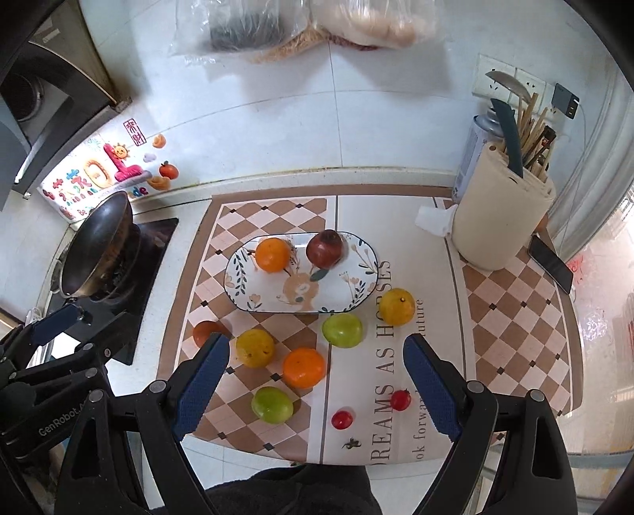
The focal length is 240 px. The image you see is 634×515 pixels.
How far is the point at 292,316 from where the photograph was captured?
0.41m

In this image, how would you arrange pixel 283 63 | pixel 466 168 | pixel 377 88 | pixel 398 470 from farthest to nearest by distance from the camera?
pixel 398 470 → pixel 466 168 → pixel 377 88 → pixel 283 63

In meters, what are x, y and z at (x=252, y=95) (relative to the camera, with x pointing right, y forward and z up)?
(-0.119, 0.364, 0.327)

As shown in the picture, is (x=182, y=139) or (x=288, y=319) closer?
(x=288, y=319)

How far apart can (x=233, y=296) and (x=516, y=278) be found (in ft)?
1.83

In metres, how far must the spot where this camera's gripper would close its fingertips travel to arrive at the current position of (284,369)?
0.23

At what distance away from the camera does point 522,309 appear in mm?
342

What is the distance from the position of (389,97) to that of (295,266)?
0.37m

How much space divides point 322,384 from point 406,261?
264 mm

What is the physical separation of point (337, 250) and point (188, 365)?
335mm

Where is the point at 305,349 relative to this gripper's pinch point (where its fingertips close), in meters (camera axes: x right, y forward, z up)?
(-0.015, 0.213, -0.081)

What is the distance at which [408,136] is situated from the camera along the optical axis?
0.42m

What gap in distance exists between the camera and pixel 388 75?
1.022 feet

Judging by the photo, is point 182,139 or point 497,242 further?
point 182,139

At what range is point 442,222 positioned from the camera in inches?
17.68

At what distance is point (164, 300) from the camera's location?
464 millimetres

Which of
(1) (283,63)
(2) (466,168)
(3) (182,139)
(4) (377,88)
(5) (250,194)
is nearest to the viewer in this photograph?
(1) (283,63)

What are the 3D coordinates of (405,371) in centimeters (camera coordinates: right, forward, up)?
(14.1, 33.9, -16.0)

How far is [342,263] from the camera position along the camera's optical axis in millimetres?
440

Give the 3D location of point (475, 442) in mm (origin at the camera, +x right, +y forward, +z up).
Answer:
(45, 45, -49)

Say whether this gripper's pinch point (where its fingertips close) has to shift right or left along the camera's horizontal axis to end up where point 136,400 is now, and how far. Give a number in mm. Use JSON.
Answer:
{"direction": "left", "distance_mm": 62}

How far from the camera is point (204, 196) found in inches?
23.49

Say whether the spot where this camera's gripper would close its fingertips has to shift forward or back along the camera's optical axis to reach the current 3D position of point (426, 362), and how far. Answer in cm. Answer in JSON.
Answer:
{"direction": "back", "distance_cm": 4.5}

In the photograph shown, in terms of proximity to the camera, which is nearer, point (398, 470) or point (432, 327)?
point (432, 327)

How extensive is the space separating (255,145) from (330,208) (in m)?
0.22

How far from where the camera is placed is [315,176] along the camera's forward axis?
1.758ft

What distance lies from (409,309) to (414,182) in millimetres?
333
